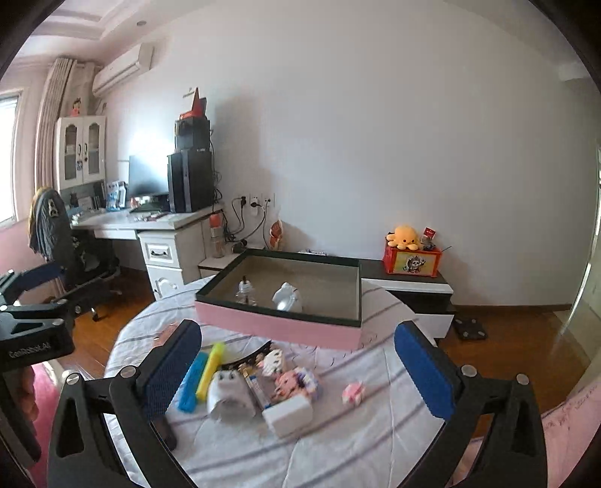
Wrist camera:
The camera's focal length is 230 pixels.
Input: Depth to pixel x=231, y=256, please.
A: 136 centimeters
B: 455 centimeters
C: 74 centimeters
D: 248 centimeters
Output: A
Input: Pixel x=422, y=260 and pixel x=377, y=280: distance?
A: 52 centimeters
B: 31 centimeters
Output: B
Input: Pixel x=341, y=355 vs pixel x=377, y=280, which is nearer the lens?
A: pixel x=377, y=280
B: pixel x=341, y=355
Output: B
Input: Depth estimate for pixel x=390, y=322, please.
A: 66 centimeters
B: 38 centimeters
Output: B
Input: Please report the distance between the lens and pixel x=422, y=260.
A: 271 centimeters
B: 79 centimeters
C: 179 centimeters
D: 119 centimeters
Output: D
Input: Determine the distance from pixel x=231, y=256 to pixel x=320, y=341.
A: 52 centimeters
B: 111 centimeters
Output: B
